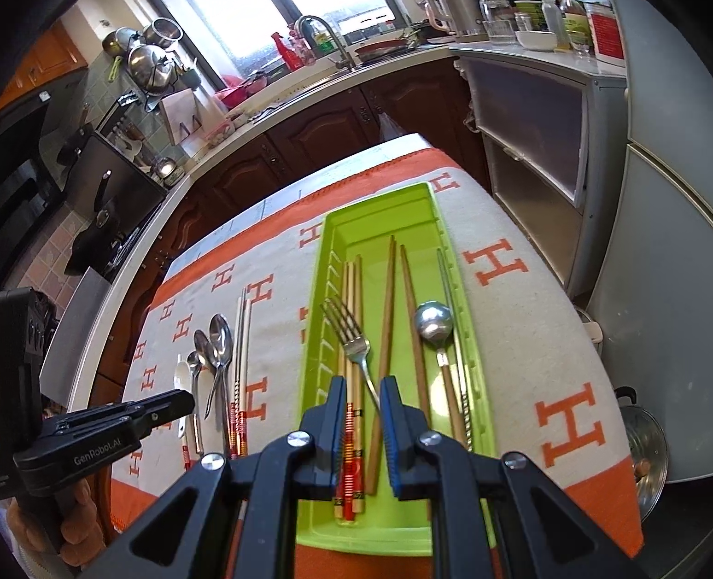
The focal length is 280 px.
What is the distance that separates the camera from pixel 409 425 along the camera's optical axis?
84 millimetres

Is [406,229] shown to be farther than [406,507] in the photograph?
Yes

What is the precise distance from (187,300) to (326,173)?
34.5 cm

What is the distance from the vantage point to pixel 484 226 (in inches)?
10.14

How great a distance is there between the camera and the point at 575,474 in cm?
10.3

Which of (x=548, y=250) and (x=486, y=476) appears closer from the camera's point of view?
(x=486, y=476)

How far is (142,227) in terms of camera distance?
2.472ft

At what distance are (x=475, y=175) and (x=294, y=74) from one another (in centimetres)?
102.5

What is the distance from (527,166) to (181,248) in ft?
3.544

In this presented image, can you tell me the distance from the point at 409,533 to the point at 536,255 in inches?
9.74

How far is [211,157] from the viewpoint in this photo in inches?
34.61

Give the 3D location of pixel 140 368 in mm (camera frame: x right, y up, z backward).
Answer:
(-406, -137, -396)

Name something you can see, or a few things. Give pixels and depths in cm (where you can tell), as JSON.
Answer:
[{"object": "metal pot", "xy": [647, 454]}, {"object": "small metal spoon", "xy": [434, 322], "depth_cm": 19.9}, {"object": "fridge", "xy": [675, 224]}, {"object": "green utensil tray", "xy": [315, 316], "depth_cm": 21.9}, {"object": "fork", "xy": [350, 344], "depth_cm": 22.4}]

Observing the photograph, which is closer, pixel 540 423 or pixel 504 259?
pixel 540 423

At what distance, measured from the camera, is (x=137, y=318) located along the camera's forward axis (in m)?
0.556

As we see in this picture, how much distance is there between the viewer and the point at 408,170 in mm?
379

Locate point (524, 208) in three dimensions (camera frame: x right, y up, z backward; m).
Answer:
(0.577, 0.292, -0.822)

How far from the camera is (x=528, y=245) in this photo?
0.230 meters
